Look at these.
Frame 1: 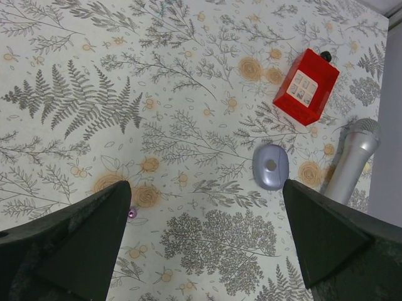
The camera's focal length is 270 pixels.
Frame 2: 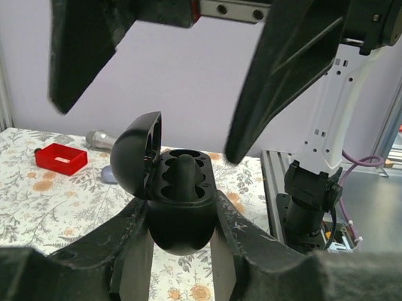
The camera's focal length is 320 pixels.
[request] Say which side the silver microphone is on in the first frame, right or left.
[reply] right
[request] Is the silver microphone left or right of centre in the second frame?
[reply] left
